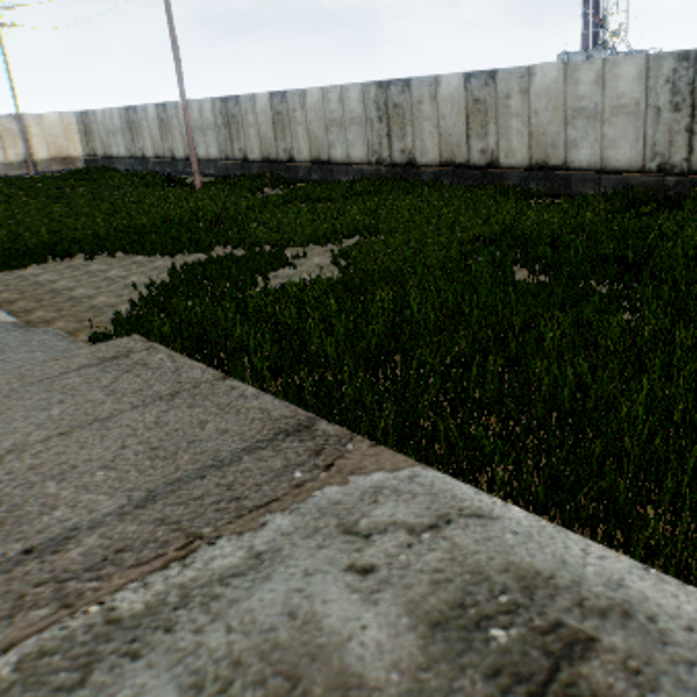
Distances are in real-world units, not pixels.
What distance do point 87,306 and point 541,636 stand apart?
34.9 ft

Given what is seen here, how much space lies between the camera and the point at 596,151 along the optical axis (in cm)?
1729

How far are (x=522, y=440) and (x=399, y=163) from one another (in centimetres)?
1946

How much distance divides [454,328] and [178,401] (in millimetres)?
3789

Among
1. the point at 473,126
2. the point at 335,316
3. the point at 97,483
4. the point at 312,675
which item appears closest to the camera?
the point at 312,675

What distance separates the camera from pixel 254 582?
11.6ft

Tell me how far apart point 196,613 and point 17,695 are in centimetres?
76

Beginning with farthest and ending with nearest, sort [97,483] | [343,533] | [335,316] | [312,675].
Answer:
[335,316], [97,483], [343,533], [312,675]

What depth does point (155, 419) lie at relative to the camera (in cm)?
556

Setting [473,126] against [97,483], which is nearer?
[97,483]

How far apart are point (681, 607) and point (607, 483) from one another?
1868 mm

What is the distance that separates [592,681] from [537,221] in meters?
12.7

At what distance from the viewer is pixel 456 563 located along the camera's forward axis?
3436 millimetres

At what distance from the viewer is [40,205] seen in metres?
24.6

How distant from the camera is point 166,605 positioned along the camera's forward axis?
3464mm

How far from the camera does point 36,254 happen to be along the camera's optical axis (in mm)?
16167

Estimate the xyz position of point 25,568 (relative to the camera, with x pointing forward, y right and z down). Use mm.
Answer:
(3912, -1730, 1188)

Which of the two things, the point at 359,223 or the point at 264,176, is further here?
the point at 264,176

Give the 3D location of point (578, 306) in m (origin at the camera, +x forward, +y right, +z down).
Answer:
(8.51, 3.10, -0.58)

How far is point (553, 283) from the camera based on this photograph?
9.64m

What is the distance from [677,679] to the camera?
8.51 feet

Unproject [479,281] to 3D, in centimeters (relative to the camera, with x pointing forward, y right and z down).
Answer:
(1047, 216, -110)

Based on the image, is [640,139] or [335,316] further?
[640,139]
